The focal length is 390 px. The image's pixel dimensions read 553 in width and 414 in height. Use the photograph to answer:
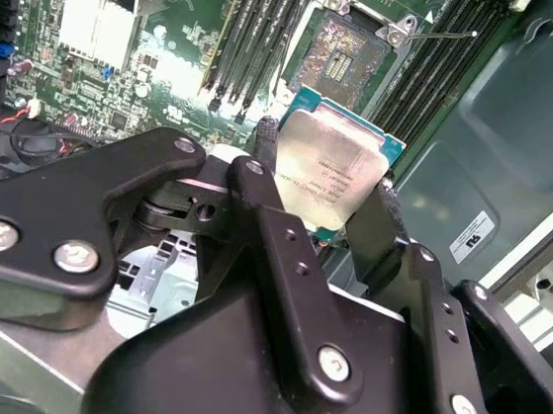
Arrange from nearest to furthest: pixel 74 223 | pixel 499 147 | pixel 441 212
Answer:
pixel 74 223 < pixel 499 147 < pixel 441 212

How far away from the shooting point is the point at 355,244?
0.15 metres

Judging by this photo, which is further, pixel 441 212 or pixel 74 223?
pixel 441 212

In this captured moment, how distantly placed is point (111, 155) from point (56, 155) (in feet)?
0.87

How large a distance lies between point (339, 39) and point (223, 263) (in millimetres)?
218

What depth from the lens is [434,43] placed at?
0.26 m

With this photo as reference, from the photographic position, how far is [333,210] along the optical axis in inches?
6.07

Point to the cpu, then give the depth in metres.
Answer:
[330, 165], 0.143 metres

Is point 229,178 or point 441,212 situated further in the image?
point 441,212

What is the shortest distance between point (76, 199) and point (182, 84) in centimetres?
23.7

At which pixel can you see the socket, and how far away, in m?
(346, 52), 0.267 m

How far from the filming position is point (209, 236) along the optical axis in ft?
0.36

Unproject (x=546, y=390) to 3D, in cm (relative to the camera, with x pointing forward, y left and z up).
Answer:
(8.3, -5.9, -4.0)

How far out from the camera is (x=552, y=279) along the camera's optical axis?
340 mm

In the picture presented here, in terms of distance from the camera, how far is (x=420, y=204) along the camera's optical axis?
28.0 centimetres

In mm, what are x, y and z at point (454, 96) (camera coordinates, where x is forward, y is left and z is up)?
(280, -130, 81)

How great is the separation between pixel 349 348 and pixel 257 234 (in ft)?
0.10

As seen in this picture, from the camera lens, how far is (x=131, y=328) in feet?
1.03

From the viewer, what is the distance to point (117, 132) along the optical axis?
314 mm
